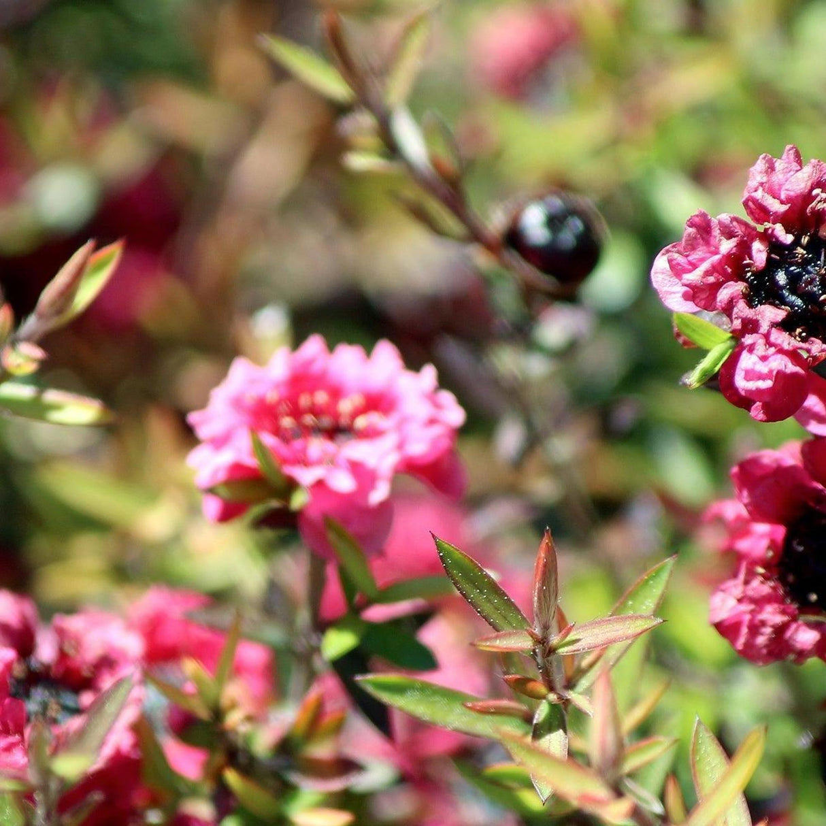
* **longest side of the narrow green leaf at (439, 705):** 10 mm.
* **the pink flower at (329, 435) span across:** 16 mm.
* **sensor-to-reddish-tinged leaf at (545, 587) distance:** 90 mm.
* **the narrow green leaf at (439, 705) depth (from camera):** 96 mm.
